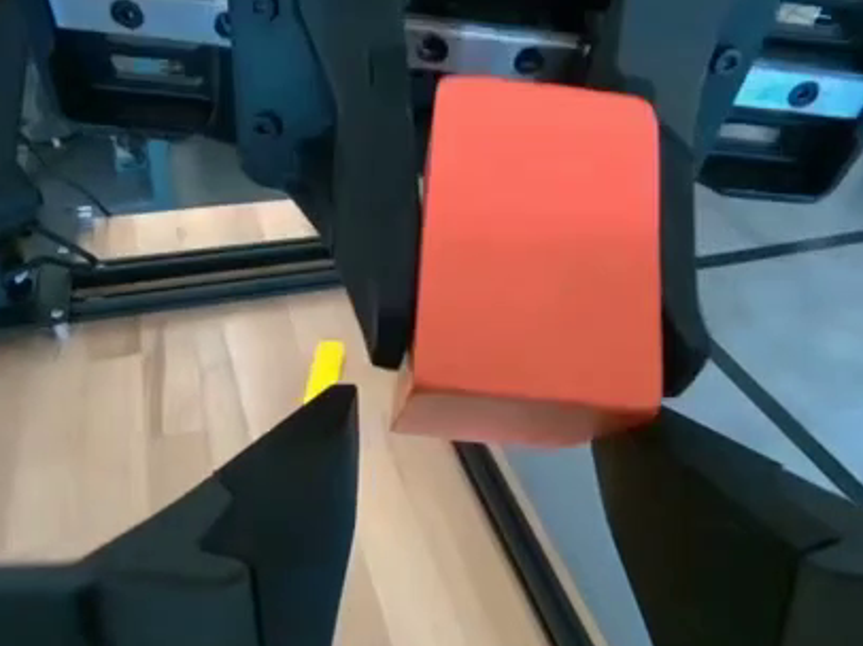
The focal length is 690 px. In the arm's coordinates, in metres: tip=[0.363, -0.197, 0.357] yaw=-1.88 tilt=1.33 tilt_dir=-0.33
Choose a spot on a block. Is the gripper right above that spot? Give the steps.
Block: pixel (534, 260)
Spot straight below the gripper: (491, 419)
Error right in the picture ≈ 0.001 m
Error up in the picture ≈ -0.003 m
Picture right, in the arm's axes = (cos(yaw), sin(yaw)) = (cos(-1.88), sin(-1.88)) = (-0.304, -0.953)
Picture up, in the arm's axes = (-sin(yaw), cos(yaw)) = (0.953, -0.304)
Move = error right * picture right + error up * picture up = 0.001 * (-0.304, -0.953) + (-0.003) * (0.953, -0.304) = (-0.003, 0.000) m
Target = tip + move = (0.363, -0.197) + (-0.003, 0.000) = (0.360, -0.197) m
Distance to move = sqrt((-0.003)^2 + 0.000^2) = 0.003 m
Lined up (within 0.02 m)? 0.003 < 0.02, so yes
